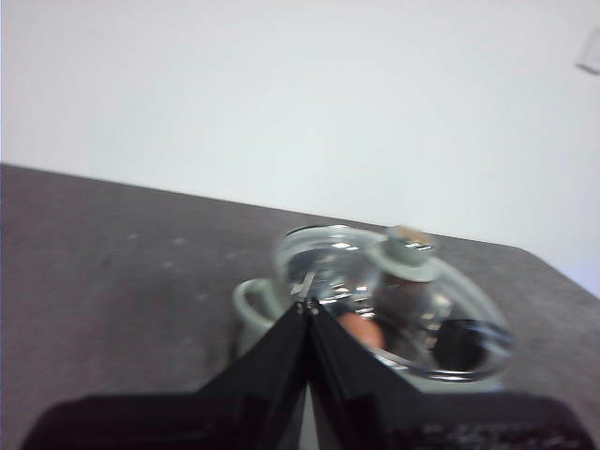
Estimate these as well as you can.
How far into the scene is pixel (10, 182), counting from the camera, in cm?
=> 66.5 cm.
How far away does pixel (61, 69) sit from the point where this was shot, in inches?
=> 26.8 in.
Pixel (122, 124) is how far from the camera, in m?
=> 0.750 m.
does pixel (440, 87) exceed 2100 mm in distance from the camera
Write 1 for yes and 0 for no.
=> 0
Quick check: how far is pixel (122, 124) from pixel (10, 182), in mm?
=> 196 mm.
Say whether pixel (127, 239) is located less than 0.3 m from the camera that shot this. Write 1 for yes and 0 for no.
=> 0
